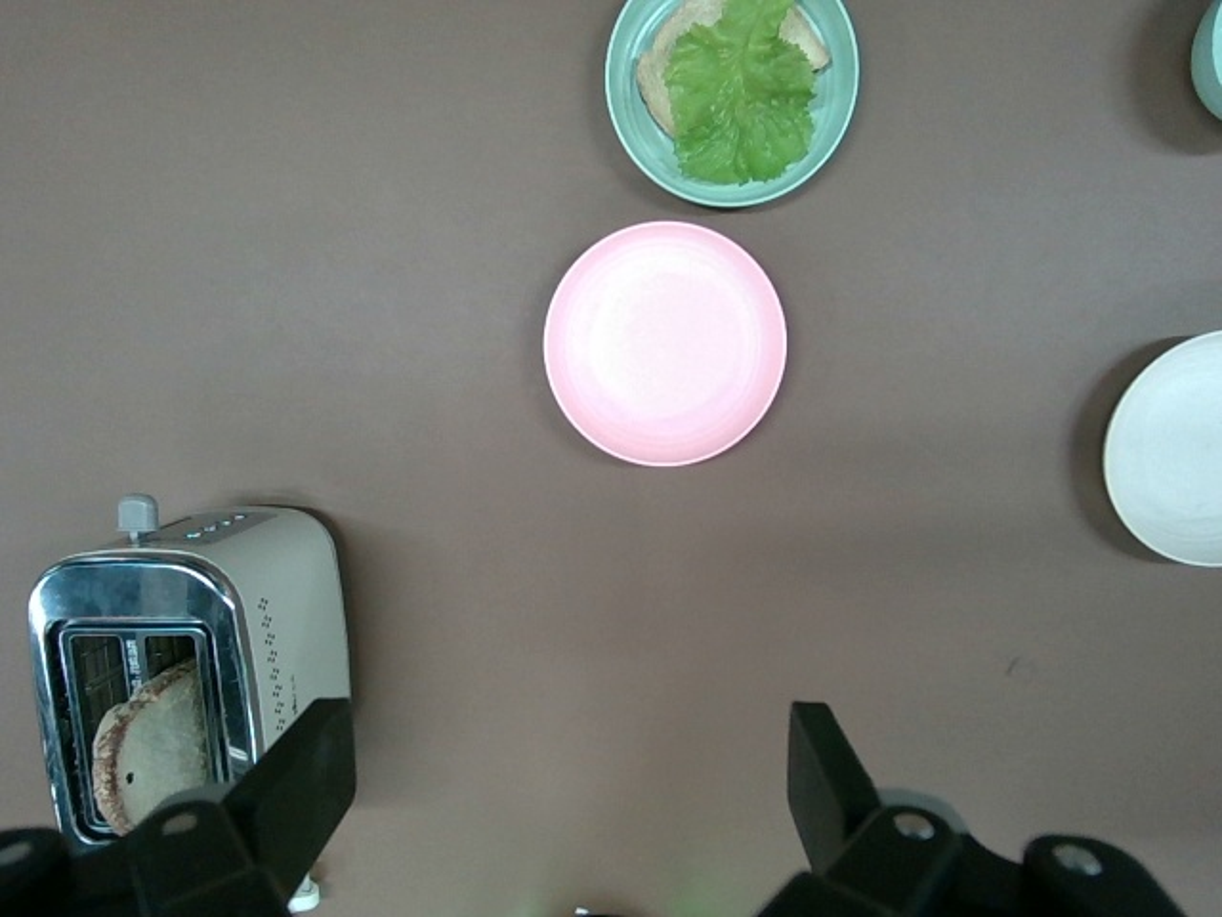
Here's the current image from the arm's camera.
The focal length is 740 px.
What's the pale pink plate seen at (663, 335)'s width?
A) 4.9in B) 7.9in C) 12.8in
B
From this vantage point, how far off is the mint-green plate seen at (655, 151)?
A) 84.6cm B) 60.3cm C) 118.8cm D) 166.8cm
B
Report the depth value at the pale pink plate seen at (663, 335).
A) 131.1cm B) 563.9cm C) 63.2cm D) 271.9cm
C
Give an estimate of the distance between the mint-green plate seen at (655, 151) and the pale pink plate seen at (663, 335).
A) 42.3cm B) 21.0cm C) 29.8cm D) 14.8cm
D
